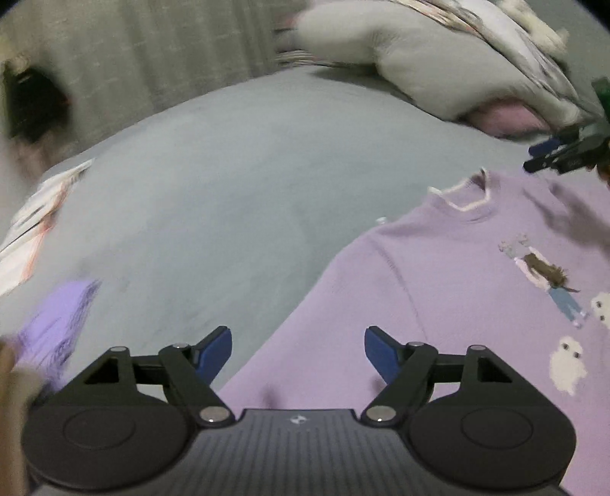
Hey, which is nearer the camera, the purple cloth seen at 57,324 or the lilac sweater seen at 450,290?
the lilac sweater
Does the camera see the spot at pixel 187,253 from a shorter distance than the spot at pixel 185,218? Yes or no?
yes
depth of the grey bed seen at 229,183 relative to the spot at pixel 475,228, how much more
16.3 centimetres
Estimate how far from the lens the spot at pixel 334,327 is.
23.9 centimetres
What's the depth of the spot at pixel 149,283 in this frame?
32.1 centimetres
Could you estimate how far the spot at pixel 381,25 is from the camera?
49.4 centimetres
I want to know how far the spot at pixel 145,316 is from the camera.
28.8 centimetres
